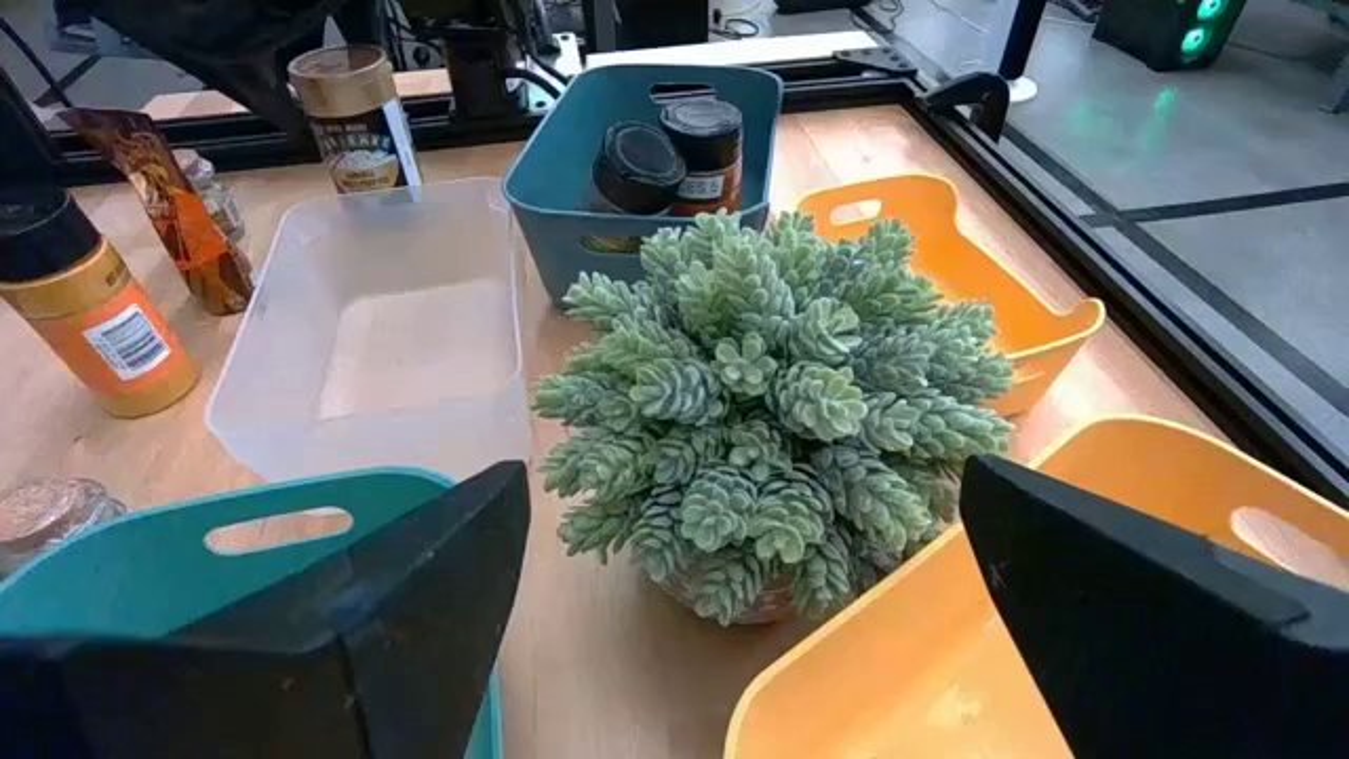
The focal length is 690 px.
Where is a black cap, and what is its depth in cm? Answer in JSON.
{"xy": [49, 235], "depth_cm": 29.5}
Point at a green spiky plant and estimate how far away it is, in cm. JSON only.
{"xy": [780, 382], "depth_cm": 18.7}
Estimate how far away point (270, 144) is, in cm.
55.1
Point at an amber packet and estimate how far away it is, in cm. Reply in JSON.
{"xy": [123, 135], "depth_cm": 36.3}
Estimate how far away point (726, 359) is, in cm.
19.1
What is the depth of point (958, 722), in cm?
23.4
